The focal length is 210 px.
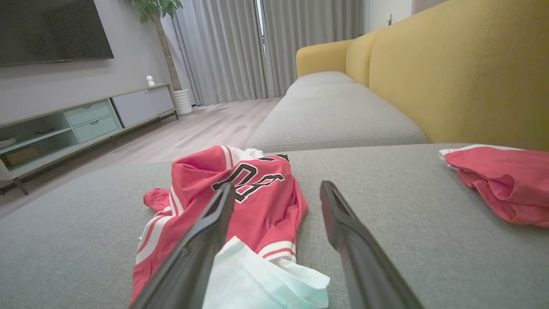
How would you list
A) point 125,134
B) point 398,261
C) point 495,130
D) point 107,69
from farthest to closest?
1. point 125,134
2. point 107,69
3. point 495,130
4. point 398,261

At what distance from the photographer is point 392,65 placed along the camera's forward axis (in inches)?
37.25

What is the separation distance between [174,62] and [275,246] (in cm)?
404.2

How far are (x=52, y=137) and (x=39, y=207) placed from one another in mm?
1967

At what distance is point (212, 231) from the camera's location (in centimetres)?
7.9

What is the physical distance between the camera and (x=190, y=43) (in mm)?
3492

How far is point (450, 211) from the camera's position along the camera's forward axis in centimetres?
23.8

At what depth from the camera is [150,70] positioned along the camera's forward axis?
115.84 inches

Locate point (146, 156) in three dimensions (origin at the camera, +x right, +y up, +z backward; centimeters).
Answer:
(-109.2, 13.4, -178.3)

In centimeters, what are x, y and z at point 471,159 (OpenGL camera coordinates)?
(26.3, 1.6, -27.4)

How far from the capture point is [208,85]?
376.1 centimetres

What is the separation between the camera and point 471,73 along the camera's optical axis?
18.04 inches

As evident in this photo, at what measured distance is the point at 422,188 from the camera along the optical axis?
0.282 metres

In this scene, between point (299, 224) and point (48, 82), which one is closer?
point (299, 224)

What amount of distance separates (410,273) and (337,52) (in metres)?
2.744

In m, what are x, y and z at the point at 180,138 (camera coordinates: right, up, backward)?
(-0.947, 0.337, -2.127)

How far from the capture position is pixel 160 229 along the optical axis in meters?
0.208

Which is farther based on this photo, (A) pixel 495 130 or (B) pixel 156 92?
(B) pixel 156 92

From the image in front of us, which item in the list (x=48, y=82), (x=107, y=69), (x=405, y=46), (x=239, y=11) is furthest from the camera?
(x=239, y=11)

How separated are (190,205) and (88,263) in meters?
0.159

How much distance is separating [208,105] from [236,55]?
98.5cm

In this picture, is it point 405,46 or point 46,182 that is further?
point 46,182

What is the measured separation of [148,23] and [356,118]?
357.5 cm
